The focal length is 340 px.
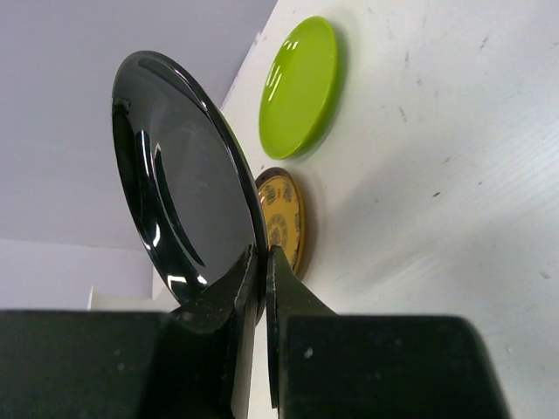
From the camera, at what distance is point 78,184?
31.49 inches

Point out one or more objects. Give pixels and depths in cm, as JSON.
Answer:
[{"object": "glossy black round plate", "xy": [179, 175], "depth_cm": 20.2}]

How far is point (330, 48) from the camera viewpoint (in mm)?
322

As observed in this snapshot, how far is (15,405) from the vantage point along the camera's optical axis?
0.028 meters

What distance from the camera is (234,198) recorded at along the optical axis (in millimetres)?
170

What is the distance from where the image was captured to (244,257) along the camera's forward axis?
124 mm

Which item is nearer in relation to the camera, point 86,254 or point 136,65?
point 136,65

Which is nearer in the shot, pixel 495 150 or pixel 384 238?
pixel 495 150

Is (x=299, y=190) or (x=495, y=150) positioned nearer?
(x=495, y=150)

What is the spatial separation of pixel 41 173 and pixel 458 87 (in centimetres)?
84.0

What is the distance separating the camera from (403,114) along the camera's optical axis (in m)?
0.246

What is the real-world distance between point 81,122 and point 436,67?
0.661 meters

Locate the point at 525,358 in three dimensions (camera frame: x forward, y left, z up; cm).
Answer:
(15.8, -11.5, -6.7)

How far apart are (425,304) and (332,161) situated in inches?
6.01

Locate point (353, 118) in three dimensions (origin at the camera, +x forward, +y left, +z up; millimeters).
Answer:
(296, -64, 84)

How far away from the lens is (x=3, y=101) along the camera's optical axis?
598 mm

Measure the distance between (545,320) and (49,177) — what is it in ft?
2.943

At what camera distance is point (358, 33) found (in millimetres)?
306
